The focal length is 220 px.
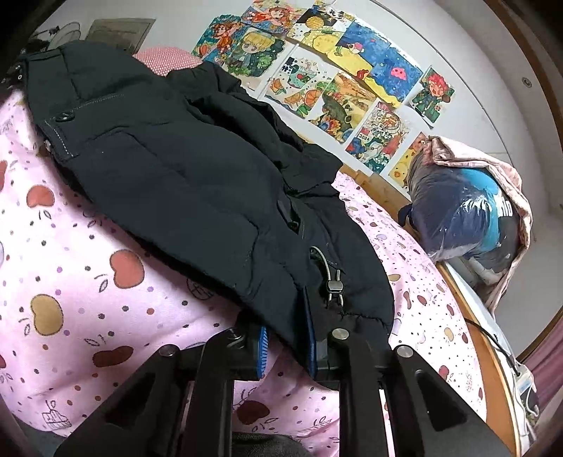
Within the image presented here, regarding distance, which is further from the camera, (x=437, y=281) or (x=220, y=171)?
(x=437, y=281)

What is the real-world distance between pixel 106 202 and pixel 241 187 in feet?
0.242

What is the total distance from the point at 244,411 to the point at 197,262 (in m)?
0.081

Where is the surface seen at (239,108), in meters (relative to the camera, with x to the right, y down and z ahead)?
(-0.071, -0.211, 0.301)

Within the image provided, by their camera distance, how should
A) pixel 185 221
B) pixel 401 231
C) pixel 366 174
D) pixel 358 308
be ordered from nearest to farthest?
pixel 185 221, pixel 358 308, pixel 401 231, pixel 366 174

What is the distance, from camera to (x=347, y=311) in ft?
0.415

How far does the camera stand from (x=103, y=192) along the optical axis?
69mm

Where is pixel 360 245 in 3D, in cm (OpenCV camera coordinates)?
(7.9, 0.7, 21.3)

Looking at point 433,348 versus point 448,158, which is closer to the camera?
point 433,348

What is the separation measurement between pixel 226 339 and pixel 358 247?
0.546 ft

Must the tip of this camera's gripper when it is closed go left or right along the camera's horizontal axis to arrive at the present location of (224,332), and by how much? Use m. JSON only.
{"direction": "left", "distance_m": 0.024}

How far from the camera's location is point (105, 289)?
70mm

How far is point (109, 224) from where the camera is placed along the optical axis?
0.085 m

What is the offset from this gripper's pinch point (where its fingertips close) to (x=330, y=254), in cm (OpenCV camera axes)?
(3.7, -2.4, 4.4)

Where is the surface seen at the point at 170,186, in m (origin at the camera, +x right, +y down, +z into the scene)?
(-0.052, -0.024, 0.088)

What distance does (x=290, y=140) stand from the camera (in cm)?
49.6

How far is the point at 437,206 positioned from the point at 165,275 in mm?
586

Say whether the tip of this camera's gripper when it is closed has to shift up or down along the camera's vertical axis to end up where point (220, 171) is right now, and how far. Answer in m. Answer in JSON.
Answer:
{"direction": "up", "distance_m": 0.075}

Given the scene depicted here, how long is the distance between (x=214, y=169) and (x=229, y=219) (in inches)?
1.44

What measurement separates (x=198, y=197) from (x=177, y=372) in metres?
0.075

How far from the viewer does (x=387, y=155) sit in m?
1.097

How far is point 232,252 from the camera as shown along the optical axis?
0.091m

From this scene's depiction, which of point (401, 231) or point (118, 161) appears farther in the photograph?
point (401, 231)

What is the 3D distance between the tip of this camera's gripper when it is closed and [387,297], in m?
0.081

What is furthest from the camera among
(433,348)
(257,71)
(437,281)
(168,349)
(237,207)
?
(257,71)

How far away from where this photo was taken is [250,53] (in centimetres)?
85.3

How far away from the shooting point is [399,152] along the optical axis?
107.7cm
